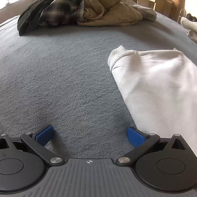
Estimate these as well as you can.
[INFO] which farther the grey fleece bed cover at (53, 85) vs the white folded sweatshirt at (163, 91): the grey fleece bed cover
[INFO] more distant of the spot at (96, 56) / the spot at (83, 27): the spot at (83, 27)
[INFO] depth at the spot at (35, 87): 7.0 in
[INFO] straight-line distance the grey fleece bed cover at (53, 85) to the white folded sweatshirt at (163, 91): 6.9 in
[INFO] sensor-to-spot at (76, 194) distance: 1.5 in
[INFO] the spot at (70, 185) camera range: 1.7 in
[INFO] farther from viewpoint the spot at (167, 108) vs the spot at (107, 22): the spot at (107, 22)
